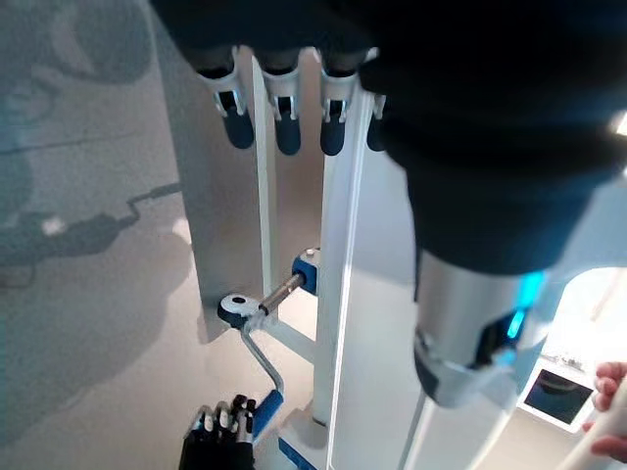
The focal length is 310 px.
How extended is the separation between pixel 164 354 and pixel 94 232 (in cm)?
40.5

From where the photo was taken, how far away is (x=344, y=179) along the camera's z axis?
0.343m

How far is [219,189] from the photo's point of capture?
0.796 metres

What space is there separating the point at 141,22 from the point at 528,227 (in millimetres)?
703

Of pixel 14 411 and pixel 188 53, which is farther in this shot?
pixel 14 411

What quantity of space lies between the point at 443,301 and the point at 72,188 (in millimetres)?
662

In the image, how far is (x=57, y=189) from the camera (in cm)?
52.2

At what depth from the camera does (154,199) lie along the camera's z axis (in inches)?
26.28

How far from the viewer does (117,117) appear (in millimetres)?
556

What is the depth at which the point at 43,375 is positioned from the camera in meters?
0.611

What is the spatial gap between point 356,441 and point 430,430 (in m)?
0.146

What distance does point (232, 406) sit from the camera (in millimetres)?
374

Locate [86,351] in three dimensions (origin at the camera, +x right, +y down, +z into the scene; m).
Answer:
(-0.506, 0.215, 0.666)

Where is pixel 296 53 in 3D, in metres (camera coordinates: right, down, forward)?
(-0.009, -0.074, 0.115)

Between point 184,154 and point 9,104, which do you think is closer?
point 9,104

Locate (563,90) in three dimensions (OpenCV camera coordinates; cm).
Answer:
(3.8, -2.5, 4.8)

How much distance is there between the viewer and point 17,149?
0.462 meters

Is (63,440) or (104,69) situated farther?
(63,440)

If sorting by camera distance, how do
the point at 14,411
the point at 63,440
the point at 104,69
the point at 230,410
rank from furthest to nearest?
the point at 63,440 → the point at 14,411 → the point at 104,69 → the point at 230,410

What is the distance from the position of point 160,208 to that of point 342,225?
1.655 ft

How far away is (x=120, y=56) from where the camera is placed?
0.525m

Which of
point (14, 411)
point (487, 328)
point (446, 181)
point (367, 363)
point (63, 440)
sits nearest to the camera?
point (446, 181)

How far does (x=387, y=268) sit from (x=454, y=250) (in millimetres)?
258
